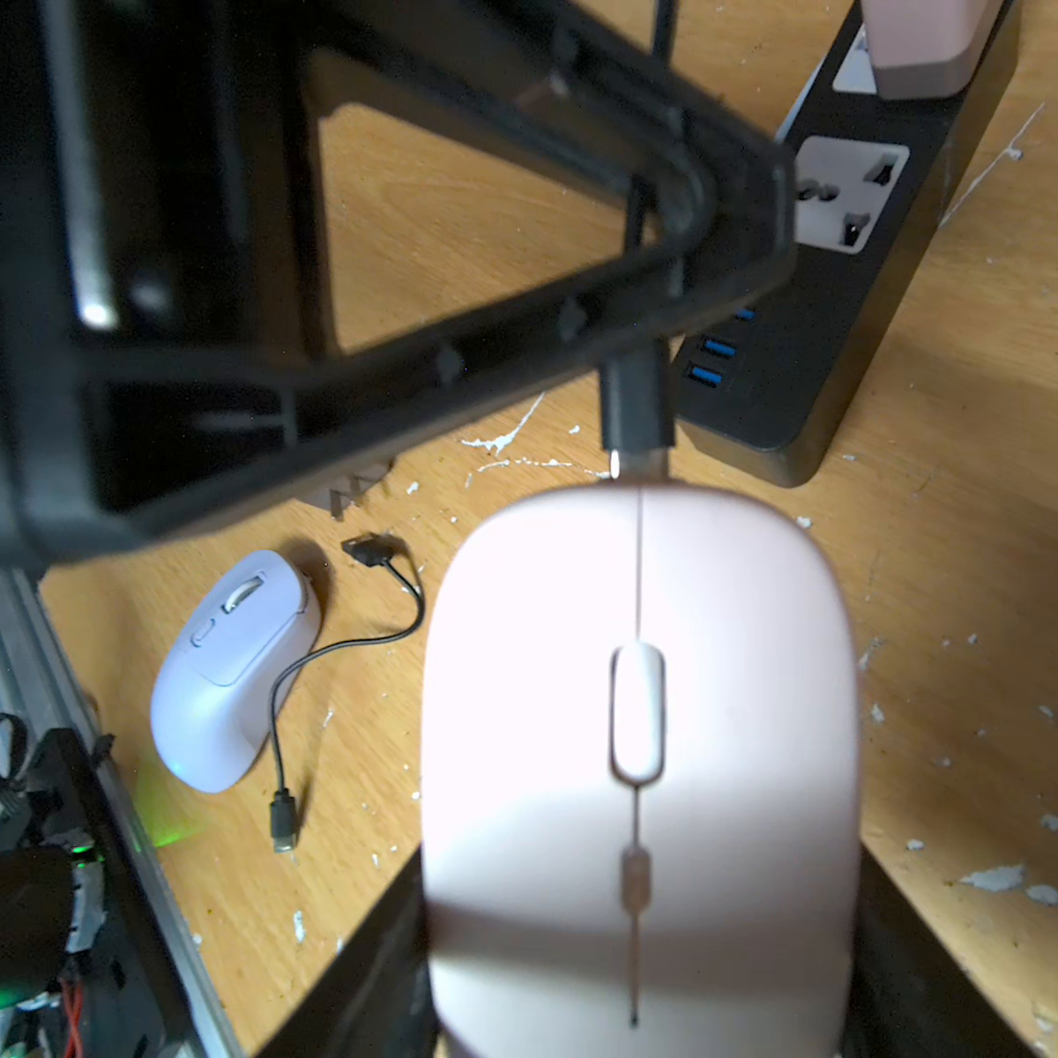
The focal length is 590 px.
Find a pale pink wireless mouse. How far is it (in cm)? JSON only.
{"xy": [638, 751], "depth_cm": 6.8}
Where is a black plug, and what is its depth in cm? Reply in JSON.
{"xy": [280, 802], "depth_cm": 25.2}
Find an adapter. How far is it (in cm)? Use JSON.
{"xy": [768, 372], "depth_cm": 17.7}
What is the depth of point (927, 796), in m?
0.159
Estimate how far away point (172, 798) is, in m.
0.303
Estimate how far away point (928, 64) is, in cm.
16.3
